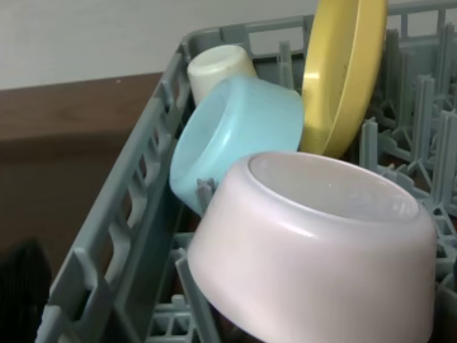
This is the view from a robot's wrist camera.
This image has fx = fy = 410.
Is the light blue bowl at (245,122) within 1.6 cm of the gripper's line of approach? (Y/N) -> N.
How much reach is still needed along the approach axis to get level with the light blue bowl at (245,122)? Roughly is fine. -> 16 cm.
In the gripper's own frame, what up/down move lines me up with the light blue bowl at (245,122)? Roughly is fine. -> Down by 4 cm.
